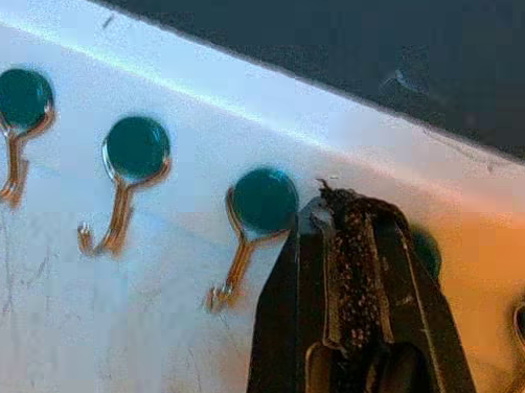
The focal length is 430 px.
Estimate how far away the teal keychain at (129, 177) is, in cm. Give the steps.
True size ~ 4.5 cm
Opposite edges: (108, 251), (147, 118)
Apparent size = sqrt((147 - 108)**2 + (251 - 118)**2) = 139 px
Depth = focal length * true size / apparent size = 430 * 4.5 / 139 = 13.9 cm
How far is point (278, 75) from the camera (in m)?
0.12
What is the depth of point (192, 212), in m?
0.13
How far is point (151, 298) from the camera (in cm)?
13.3
